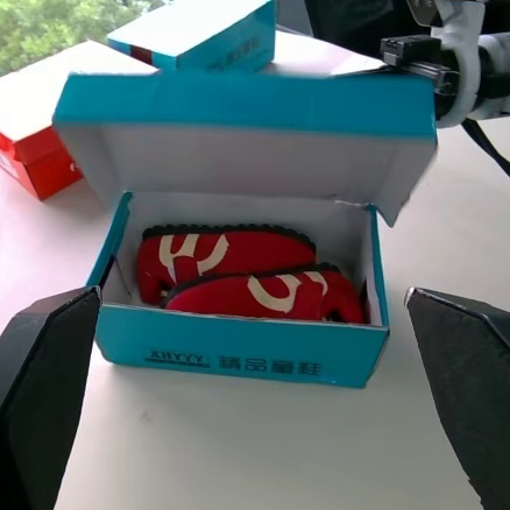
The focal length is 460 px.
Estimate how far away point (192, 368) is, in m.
0.38
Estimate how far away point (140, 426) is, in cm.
36.4
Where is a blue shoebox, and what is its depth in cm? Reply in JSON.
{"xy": [214, 35], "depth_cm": 59.6}
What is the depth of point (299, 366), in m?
0.35
